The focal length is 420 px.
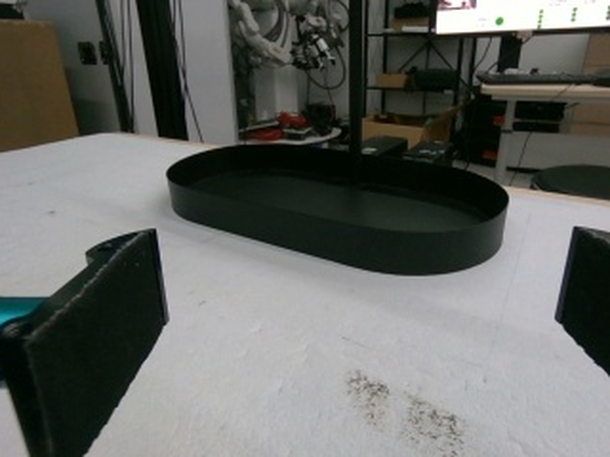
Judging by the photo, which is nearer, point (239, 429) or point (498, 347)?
point (239, 429)

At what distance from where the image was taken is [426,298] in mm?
232

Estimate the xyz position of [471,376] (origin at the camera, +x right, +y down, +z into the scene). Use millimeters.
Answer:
(73, 64, 177)

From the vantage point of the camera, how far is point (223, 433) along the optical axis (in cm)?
15.7

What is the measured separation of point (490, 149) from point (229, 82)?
5.842 ft

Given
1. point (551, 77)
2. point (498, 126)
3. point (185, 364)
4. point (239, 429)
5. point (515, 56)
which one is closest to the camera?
point (239, 429)

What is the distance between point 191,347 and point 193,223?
0.153 meters

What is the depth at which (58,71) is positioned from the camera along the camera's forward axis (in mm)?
1832

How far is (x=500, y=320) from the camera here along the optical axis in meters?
0.211

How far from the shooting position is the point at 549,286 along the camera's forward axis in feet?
0.781

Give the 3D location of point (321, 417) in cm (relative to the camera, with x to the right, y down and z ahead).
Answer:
(0.6, 7.4, 16.1)

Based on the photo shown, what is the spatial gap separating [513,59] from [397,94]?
64.41 inches

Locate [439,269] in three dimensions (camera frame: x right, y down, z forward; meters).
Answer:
(0.083, 0.025, 0.253)

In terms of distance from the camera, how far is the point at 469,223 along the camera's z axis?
0.321 metres

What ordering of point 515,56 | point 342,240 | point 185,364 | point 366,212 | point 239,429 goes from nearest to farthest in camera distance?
1. point 239,429
2. point 185,364
3. point 342,240
4. point 366,212
5. point 515,56

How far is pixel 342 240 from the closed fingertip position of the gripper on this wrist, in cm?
15.1

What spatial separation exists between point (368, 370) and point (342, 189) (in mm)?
243

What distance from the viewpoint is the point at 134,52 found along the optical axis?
157.4cm

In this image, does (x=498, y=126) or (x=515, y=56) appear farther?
(x=498, y=126)

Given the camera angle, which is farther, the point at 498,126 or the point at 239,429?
the point at 498,126

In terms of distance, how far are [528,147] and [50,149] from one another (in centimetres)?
170.4

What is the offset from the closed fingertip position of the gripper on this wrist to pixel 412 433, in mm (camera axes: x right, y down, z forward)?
(28, 70, 41)

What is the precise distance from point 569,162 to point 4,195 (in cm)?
184.8

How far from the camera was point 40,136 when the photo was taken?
71.71 inches

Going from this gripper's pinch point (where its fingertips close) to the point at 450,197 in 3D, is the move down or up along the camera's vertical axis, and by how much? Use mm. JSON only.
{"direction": "up", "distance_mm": 34}

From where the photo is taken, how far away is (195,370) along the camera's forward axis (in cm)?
18.7

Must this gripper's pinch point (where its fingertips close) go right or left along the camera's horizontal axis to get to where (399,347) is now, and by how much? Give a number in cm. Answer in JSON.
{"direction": "right", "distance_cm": 3.3}
